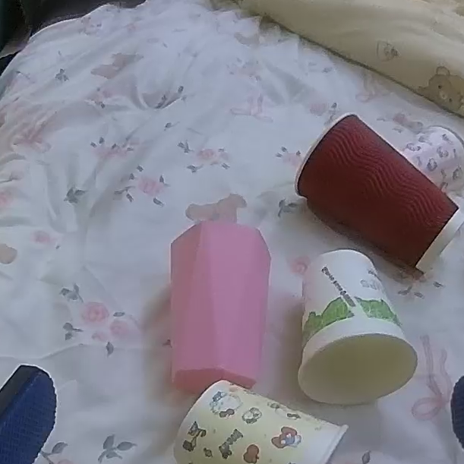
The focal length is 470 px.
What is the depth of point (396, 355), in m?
0.254
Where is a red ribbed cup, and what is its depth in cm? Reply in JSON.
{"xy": [376, 191], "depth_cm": 35.3}
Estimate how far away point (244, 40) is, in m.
0.630
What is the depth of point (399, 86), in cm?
57.5
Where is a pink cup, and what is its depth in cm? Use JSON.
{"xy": [218, 303], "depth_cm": 26.6}
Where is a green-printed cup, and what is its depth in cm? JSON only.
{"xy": [349, 329], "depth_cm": 24.5}
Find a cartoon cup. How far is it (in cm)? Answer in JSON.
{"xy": [259, 452], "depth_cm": 20.0}
